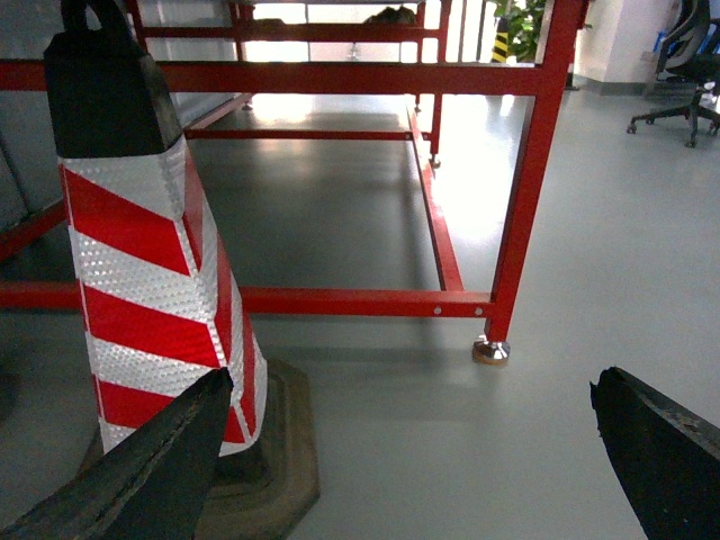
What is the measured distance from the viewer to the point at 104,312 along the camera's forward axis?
1.637ft

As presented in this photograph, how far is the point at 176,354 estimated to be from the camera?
1.754ft

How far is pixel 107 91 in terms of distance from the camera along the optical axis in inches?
16.54

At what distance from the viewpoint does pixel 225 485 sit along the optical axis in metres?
0.631

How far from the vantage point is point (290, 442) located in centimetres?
71.4

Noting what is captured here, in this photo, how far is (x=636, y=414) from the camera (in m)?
0.086

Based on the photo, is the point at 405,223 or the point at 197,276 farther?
the point at 405,223

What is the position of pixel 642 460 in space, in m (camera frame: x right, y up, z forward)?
(0.052, -0.034, 0.084)

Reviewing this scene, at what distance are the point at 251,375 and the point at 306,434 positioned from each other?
15.9 centimetres

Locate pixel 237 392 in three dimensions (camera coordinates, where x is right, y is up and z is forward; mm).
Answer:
(-169, -147, 584)

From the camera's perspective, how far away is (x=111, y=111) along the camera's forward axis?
1.399ft

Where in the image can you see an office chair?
[686, 68]

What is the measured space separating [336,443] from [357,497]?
0.101 metres

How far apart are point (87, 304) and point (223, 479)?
0.307 metres

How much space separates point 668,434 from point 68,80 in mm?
514

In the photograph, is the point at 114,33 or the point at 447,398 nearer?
the point at 114,33

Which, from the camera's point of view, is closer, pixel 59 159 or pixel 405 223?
pixel 59 159

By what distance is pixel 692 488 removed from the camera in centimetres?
7.4
